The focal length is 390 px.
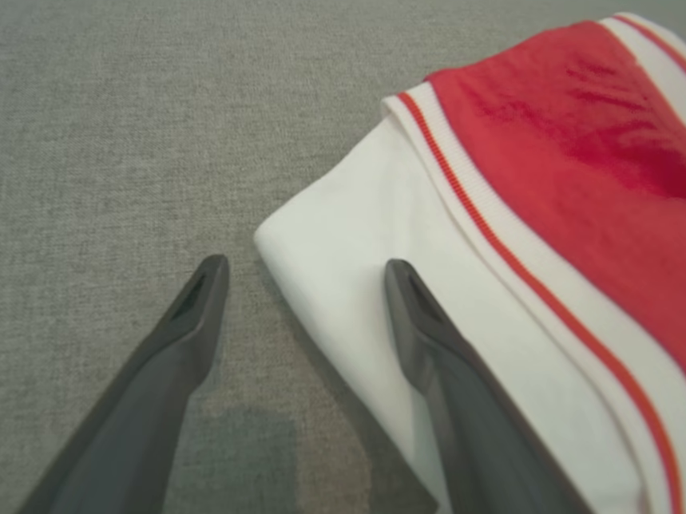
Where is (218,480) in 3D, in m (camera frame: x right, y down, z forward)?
(-0.029, 0.053, 0.089)

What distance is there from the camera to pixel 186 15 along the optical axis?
164mm

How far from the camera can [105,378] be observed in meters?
0.09

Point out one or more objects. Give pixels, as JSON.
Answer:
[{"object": "red jersey", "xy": [583, 175]}]

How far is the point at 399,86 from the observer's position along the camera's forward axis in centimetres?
15.9

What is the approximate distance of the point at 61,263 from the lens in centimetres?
10.1

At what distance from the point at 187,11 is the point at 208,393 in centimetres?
16.7

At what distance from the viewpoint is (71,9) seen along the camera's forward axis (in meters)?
0.15

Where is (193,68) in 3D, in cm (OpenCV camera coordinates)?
(-5.9, -7.5, 14.6)

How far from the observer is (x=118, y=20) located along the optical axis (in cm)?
15.5

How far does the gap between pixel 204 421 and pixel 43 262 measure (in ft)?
0.21

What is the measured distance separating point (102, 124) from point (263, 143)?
5.7cm

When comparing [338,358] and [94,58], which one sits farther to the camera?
[94,58]

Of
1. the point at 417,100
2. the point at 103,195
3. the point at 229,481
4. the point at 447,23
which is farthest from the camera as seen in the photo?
the point at 447,23

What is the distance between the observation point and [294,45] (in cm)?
16.4

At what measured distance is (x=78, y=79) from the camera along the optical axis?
0.13m

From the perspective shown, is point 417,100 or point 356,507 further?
point 417,100

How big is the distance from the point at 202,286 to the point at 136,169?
0.06 metres
